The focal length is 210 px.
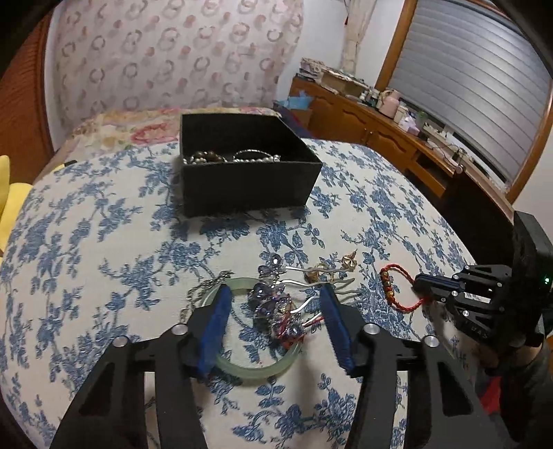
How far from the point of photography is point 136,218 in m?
0.168

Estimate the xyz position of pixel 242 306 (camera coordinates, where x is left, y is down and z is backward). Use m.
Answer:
(0.024, 0.051, -0.143)

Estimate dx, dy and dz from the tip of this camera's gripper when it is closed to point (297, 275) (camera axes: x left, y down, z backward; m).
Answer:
(-0.017, -0.002, -0.041)

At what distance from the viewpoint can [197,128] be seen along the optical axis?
225 millimetres

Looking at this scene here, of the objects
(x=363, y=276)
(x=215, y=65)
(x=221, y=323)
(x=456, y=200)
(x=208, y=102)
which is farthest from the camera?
(x=208, y=102)

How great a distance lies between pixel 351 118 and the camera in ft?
4.530

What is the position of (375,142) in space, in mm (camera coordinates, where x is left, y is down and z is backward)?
(-692, -645, -1274)

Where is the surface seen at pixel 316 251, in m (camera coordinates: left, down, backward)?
(-0.037, 0.015, -0.193)

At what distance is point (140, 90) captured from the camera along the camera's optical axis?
48.66 inches

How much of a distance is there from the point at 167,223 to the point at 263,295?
0.355 feet

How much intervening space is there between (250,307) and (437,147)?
1704 millimetres

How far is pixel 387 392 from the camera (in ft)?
0.141

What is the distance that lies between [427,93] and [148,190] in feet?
6.525

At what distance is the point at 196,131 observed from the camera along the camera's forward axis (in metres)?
0.227

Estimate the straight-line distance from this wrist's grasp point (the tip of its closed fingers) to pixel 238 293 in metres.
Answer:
0.034

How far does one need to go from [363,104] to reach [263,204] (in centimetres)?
175.2

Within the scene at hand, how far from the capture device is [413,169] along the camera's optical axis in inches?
42.37

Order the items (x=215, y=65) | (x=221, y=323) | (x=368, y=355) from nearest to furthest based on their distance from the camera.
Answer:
1. (x=368, y=355)
2. (x=221, y=323)
3. (x=215, y=65)

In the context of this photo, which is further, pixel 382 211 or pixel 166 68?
pixel 166 68

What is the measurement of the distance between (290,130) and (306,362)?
0.779ft

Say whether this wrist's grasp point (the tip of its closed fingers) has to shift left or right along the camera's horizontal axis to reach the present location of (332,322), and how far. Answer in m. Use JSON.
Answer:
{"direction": "right", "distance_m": 0.027}

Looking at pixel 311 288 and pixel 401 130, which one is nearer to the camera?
pixel 311 288

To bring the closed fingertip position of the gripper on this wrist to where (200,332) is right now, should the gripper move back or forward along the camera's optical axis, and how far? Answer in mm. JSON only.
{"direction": "back", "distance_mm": 58}

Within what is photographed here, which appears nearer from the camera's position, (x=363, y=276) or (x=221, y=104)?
(x=363, y=276)

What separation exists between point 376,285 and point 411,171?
1.266 meters

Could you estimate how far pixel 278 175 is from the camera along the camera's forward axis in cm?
18.2

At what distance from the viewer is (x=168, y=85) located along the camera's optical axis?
4.409 feet
